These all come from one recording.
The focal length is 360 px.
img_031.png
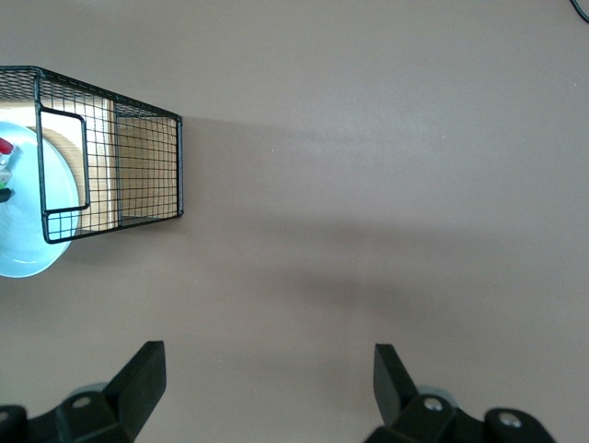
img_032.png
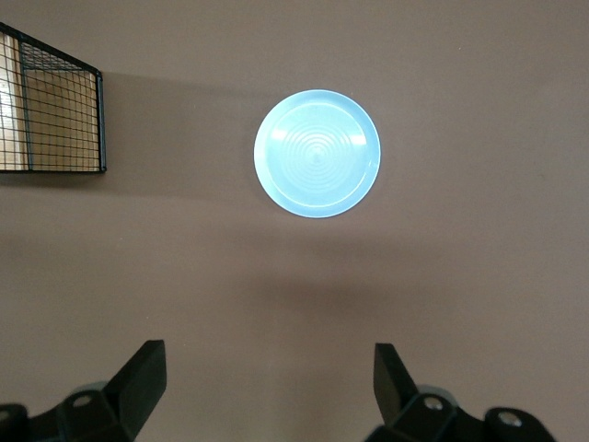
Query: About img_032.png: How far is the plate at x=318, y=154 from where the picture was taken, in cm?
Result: 53.7 cm
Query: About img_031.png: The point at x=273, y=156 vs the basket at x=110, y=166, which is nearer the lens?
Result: the basket at x=110, y=166
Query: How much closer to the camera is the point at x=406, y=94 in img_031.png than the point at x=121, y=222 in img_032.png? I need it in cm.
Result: 9.9 cm
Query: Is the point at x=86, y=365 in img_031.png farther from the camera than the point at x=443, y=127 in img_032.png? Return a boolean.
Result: true
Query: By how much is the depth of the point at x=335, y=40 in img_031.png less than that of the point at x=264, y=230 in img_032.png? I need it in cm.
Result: 7.5 cm
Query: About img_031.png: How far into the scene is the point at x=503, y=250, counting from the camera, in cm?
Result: 48.1 cm
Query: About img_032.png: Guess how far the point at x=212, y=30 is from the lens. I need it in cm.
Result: 52.4 cm
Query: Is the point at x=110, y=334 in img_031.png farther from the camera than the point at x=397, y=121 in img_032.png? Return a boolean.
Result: true
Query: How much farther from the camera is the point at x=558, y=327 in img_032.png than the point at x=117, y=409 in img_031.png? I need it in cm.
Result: 43.8 cm
